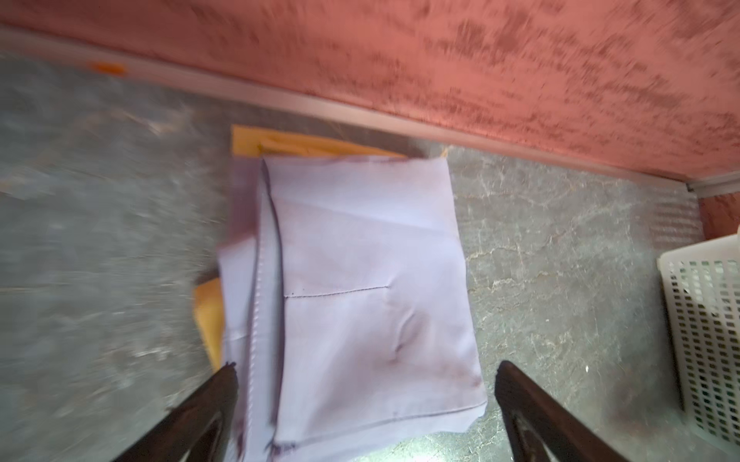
<question>Suppose the frame were flipped horizontally; would the folded lavender skirt at [361, 279] then be leftward of the mustard skirt at [208, 316]?</question>
<answer>yes</answer>
<question>Which side of the gripper, from the camera's view, would a correct description put the mustard skirt at [208, 316] on, left or right?</question>
<answer>left</answer>
